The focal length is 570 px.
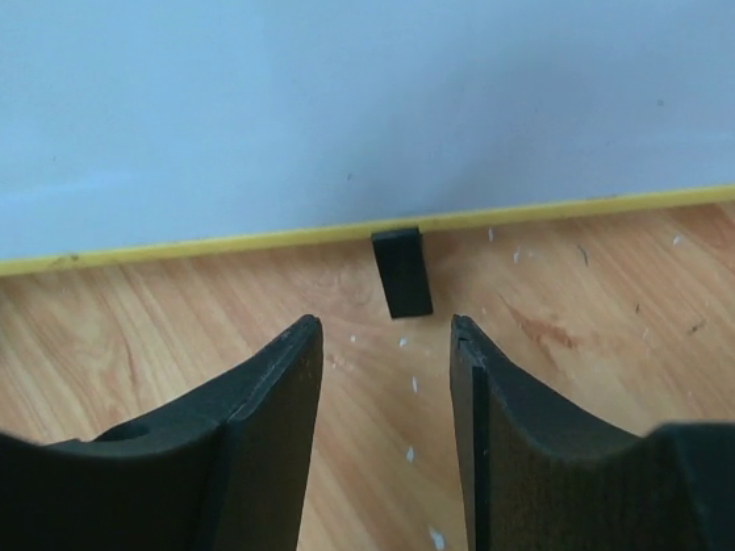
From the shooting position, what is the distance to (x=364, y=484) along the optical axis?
0.586 feet

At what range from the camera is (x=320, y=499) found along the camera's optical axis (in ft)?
0.592

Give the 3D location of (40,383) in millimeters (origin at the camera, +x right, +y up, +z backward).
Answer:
(-111, -37, -201)

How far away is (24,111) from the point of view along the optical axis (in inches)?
5.54

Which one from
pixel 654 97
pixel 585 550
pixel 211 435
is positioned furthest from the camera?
pixel 654 97

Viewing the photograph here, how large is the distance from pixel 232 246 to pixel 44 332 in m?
0.085

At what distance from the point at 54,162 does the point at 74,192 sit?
0.034 ft

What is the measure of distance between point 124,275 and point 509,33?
0.491ft

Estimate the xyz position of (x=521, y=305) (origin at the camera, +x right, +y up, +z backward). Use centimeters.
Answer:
(5.0, -1.0, -17.9)

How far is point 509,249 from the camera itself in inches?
7.16

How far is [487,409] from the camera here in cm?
8.8

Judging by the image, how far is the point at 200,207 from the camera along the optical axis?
0.162 m

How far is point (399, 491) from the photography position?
0.580 feet

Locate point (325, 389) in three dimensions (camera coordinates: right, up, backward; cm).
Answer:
(-1.3, -3.7, -18.5)

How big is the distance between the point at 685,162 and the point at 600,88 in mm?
36

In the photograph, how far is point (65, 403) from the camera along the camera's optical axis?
0.199m

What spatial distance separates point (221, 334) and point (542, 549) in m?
0.151

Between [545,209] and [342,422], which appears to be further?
[342,422]

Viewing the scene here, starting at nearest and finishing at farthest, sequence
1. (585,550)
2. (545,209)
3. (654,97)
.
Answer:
(585,550) → (654,97) → (545,209)

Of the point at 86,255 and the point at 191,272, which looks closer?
the point at 86,255

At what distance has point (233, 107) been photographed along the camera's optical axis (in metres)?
0.142

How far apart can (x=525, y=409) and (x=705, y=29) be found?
0.351ft

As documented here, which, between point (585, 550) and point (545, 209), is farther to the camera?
point (545, 209)
